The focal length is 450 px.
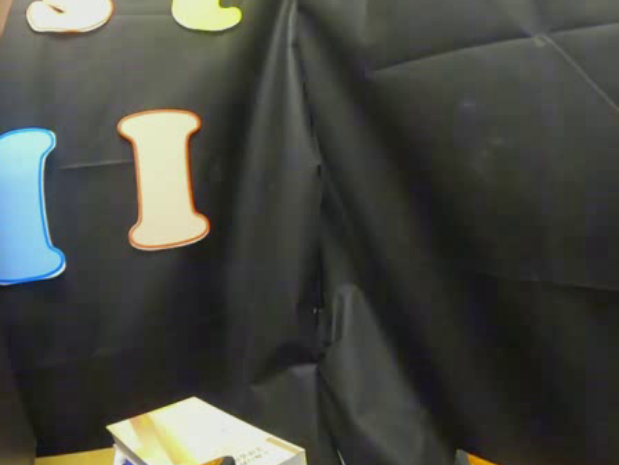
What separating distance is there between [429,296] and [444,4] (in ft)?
1.78

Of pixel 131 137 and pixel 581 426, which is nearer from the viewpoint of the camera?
pixel 581 426

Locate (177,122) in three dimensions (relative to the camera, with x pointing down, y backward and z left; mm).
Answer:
(-258, -841, 270)

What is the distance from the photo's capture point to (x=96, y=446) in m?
0.70

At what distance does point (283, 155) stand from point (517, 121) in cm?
52.9

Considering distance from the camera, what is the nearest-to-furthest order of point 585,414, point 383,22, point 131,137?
point 585,414, point 383,22, point 131,137

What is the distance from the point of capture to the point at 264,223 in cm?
93.0

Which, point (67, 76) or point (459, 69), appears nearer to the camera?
point (459, 69)

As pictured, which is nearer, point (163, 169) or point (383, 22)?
point (383, 22)

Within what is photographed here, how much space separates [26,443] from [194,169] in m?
0.65

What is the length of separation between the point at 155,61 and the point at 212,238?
445mm

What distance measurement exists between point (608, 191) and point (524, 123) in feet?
0.49

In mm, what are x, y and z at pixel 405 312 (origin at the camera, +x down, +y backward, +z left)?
(158, -745, -169)

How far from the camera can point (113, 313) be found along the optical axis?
75.9 centimetres

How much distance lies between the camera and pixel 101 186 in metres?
0.75

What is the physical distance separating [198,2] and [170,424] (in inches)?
38.20

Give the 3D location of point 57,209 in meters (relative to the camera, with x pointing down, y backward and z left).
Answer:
(-0.059, -0.702, 0.459)

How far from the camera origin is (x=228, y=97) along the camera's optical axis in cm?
90.6

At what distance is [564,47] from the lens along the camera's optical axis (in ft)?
1.45

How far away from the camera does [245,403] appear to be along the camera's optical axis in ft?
2.96

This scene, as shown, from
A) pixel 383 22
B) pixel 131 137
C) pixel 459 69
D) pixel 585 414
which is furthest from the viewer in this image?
pixel 131 137

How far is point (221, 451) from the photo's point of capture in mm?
499

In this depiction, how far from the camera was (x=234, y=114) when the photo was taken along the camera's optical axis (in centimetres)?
91.4
